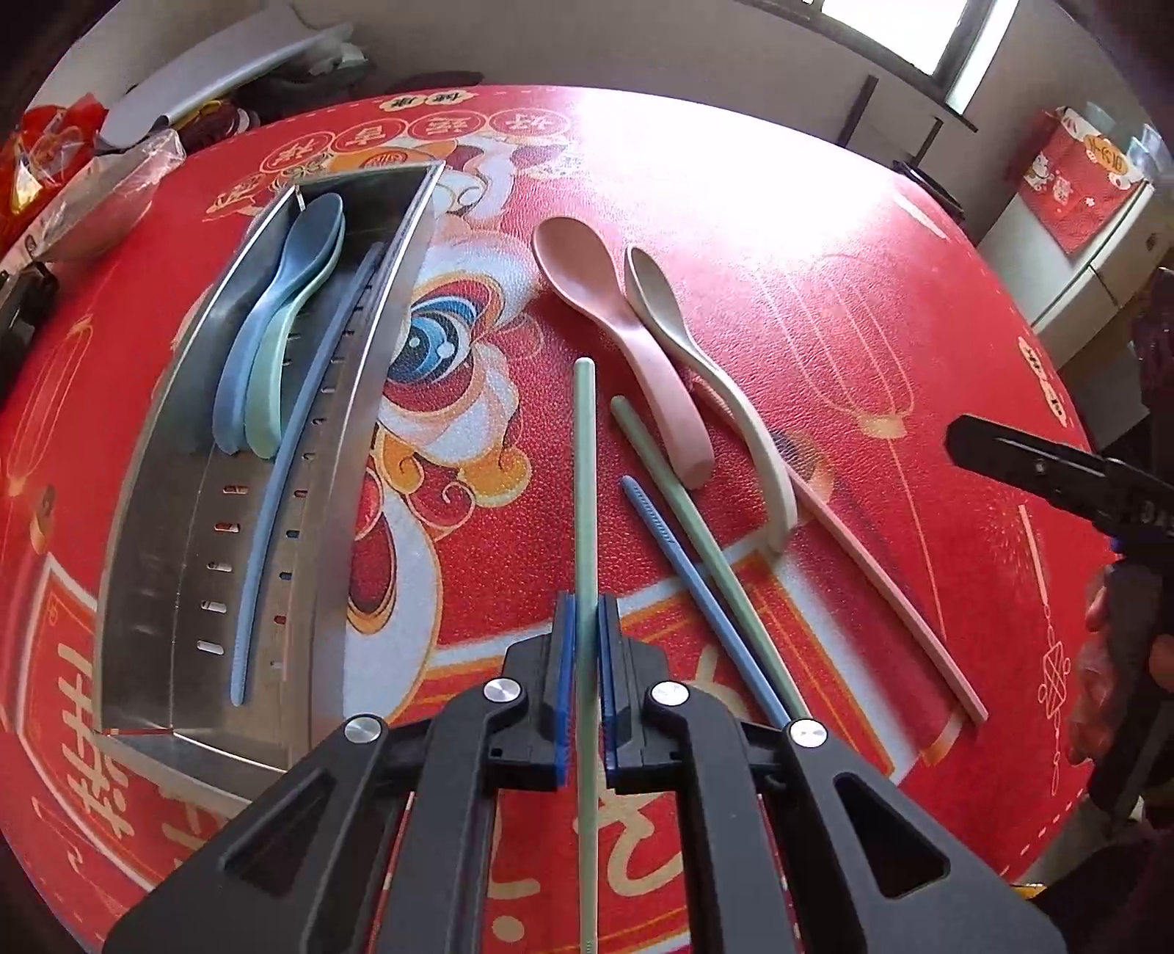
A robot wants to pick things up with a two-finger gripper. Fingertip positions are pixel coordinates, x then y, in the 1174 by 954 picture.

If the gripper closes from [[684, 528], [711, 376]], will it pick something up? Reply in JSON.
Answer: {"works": false, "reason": "slips"}

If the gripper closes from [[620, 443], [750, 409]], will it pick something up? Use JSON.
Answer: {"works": true}

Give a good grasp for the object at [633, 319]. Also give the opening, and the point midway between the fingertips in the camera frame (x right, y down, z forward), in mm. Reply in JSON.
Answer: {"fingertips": [[577, 390], [738, 363]], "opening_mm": 76, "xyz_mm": [34, -47, 180]}

